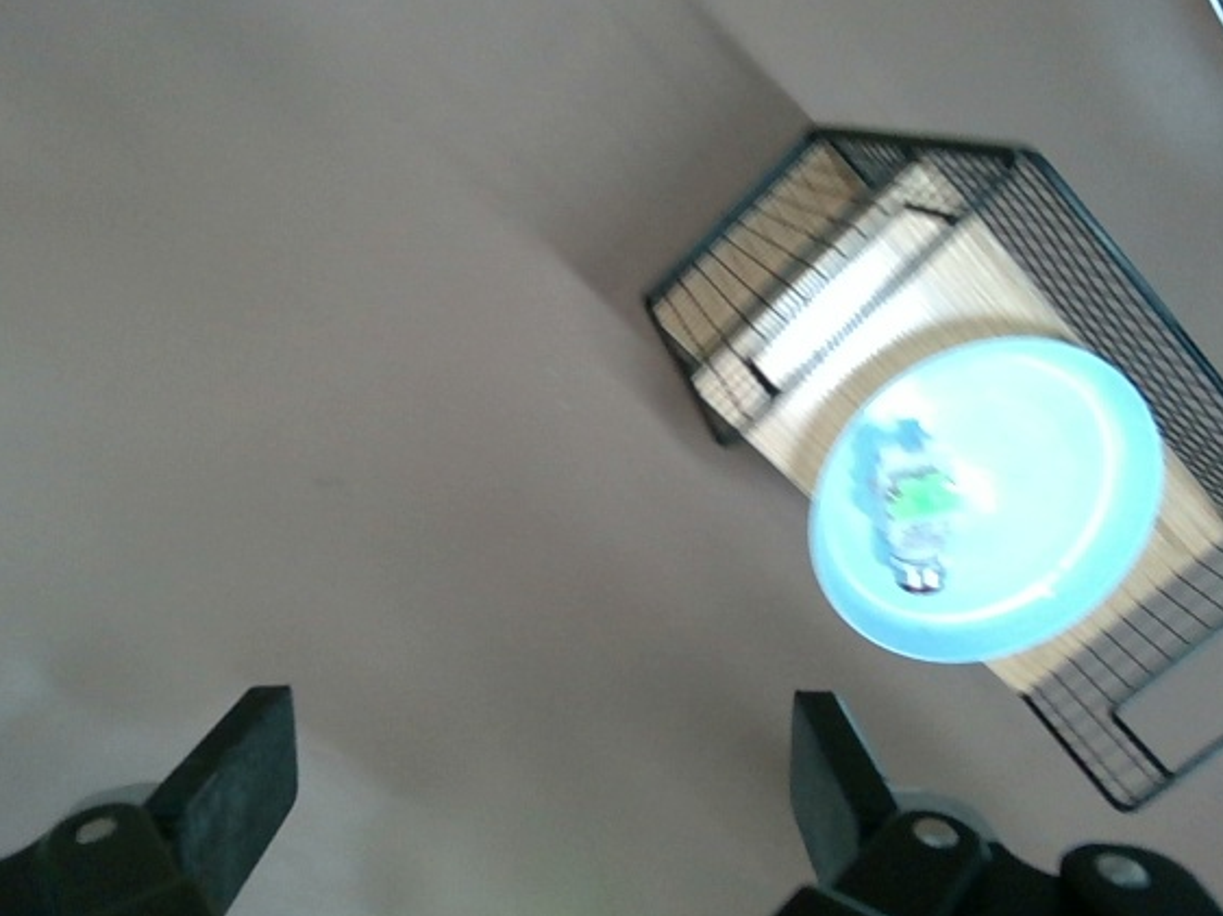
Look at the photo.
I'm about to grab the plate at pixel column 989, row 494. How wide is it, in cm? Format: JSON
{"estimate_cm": 18.5}
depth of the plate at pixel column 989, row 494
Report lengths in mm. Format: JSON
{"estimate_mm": 451}
